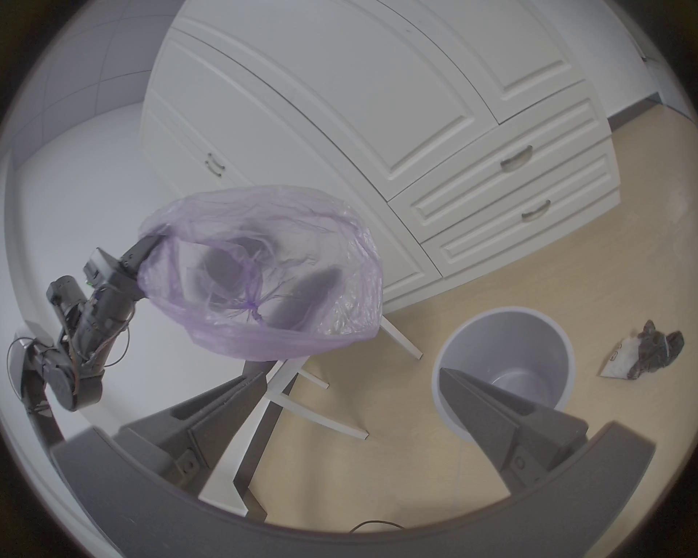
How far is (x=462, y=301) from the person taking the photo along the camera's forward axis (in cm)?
64.0

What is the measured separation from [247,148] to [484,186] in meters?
0.789

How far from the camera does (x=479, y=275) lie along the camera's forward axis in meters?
0.640

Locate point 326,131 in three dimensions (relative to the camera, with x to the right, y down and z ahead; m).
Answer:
(-0.065, -0.434, 0.465)

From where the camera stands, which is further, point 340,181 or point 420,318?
point 420,318

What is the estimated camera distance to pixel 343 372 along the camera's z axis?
857 millimetres

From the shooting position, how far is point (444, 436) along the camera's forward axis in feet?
1.198

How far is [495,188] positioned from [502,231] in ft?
0.499

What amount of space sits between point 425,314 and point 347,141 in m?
0.690

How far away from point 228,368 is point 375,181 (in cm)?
114.2

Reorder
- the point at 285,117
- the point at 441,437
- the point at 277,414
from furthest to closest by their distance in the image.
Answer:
the point at 277,414 → the point at 285,117 → the point at 441,437

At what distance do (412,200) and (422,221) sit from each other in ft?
0.255

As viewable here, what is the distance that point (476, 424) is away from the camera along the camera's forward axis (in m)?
0.056

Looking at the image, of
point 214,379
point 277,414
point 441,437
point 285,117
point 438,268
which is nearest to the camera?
point 441,437

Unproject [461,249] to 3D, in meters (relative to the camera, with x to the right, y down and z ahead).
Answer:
(0.391, -0.106, 0.590)

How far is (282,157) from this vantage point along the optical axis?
550mm

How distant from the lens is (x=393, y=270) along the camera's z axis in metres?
0.739

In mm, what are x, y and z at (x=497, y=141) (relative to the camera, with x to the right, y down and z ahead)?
(391, -364, 343)

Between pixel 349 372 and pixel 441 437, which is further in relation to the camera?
pixel 349 372

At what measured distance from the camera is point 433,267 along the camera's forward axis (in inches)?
26.54

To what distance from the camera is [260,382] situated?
0.268 feet

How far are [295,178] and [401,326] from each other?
2.383 ft
